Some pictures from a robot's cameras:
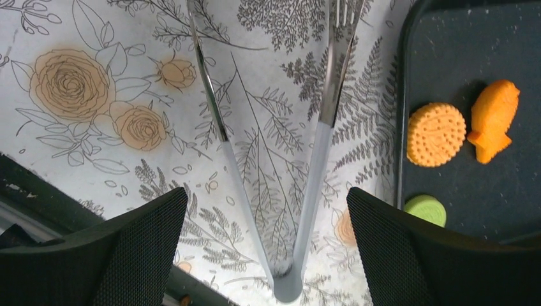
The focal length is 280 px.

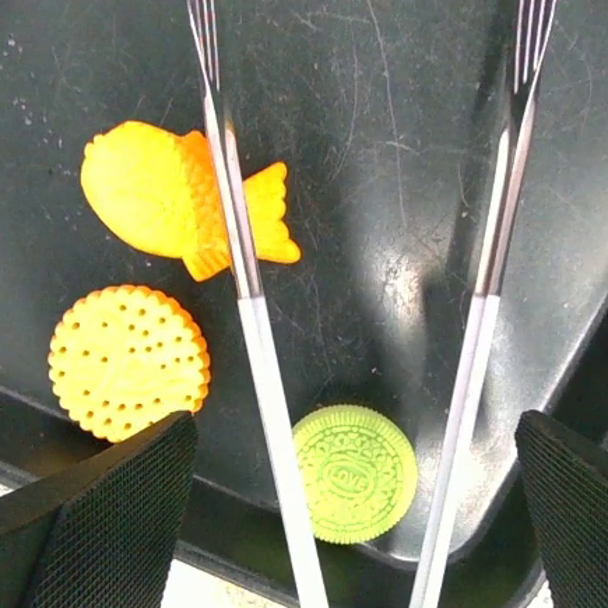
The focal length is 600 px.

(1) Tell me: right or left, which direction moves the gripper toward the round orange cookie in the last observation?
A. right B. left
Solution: B
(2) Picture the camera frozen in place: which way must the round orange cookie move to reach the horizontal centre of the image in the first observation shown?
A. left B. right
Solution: A
